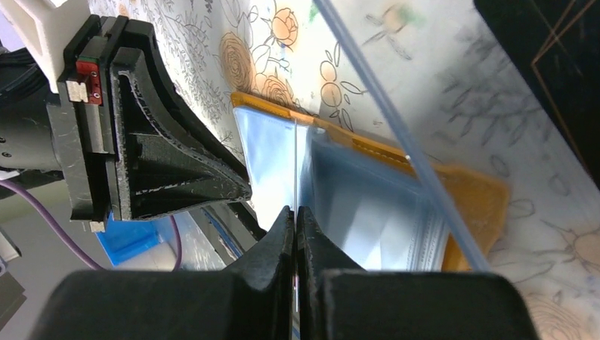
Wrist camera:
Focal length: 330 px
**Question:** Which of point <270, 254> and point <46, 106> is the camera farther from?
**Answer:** Point <46, 106>.

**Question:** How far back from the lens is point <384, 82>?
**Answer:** 4.6 in.

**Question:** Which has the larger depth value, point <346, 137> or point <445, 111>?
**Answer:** Point <346, 137>.

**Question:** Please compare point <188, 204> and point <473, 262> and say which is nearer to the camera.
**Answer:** Point <473, 262>.

